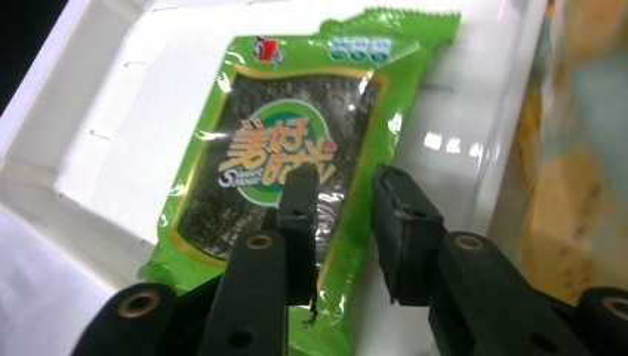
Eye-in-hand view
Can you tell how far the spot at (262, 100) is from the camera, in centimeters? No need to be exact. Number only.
16
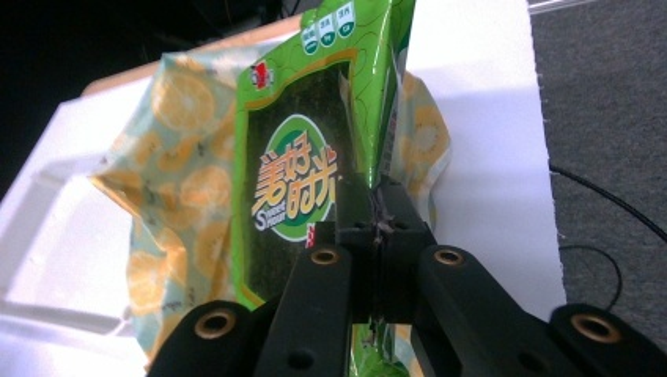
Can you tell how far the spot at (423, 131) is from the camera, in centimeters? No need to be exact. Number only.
23
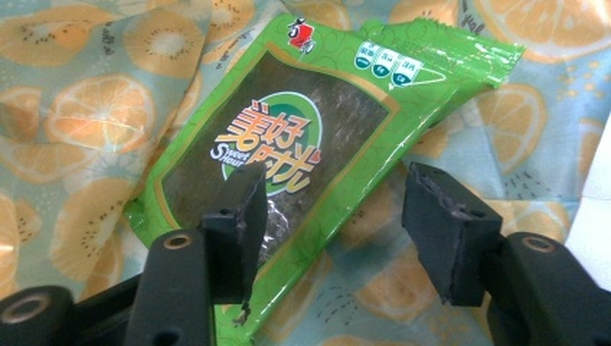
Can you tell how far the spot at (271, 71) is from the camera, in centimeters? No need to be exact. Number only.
15
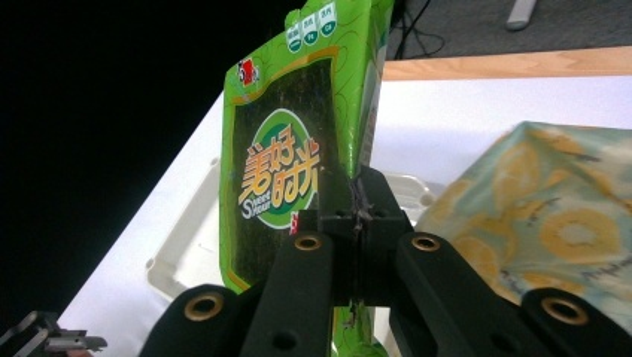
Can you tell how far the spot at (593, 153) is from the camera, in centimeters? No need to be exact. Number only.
18
